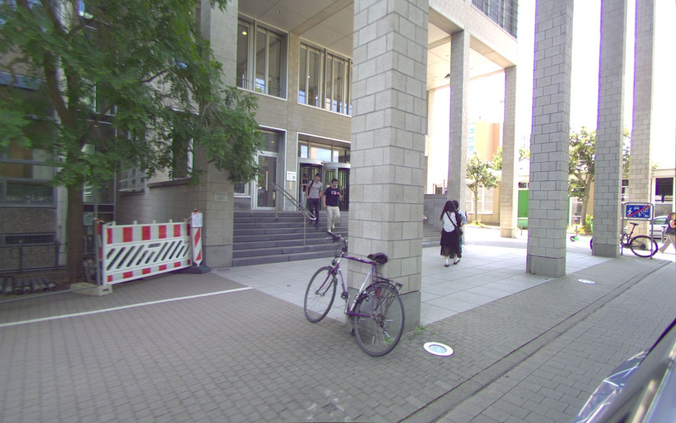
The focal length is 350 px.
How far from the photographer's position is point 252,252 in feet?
29.6

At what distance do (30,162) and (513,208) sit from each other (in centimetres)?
2045

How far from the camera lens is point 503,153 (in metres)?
18.9

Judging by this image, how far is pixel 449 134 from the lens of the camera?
50.5 feet

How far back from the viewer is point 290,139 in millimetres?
15744

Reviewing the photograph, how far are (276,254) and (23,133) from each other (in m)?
6.37

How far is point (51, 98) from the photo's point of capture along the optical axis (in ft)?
14.3

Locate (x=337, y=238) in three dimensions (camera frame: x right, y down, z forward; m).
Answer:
(0.05, 0.37, 4.24)

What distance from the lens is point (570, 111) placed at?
7.64 meters

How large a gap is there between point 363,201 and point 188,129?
12.0 ft

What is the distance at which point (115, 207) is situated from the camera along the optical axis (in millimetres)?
17179

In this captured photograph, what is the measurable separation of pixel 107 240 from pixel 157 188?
5.82m

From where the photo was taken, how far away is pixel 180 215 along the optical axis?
9.39m

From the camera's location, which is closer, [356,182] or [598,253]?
[356,182]

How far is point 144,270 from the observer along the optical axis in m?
6.40

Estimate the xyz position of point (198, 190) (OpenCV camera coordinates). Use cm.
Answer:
(-321, -38, 833)

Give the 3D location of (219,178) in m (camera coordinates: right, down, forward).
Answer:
(-2.63, -0.65, 8.11)

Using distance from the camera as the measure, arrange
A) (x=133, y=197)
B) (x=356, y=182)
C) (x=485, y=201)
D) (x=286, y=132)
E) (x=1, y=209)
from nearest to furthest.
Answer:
(x=356, y=182) < (x=1, y=209) < (x=133, y=197) < (x=286, y=132) < (x=485, y=201)

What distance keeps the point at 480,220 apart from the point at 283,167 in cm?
2349

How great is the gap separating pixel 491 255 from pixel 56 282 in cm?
1098

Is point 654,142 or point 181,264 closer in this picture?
point 181,264

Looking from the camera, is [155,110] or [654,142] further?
[654,142]

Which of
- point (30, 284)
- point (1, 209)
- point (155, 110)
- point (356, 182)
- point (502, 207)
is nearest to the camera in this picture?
point (356, 182)
